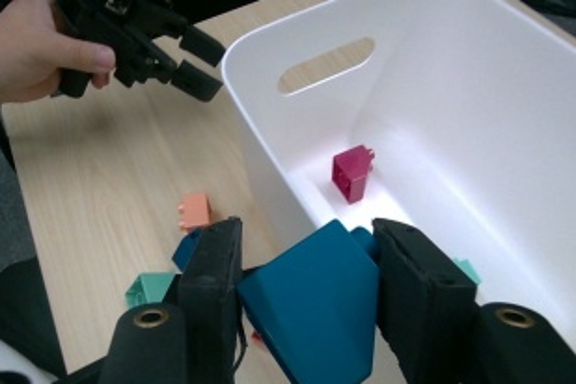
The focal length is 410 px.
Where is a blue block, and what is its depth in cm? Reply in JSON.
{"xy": [308, 293], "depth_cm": 8.9}
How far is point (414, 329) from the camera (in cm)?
7.6
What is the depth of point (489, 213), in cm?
32.9
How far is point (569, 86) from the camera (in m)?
0.235
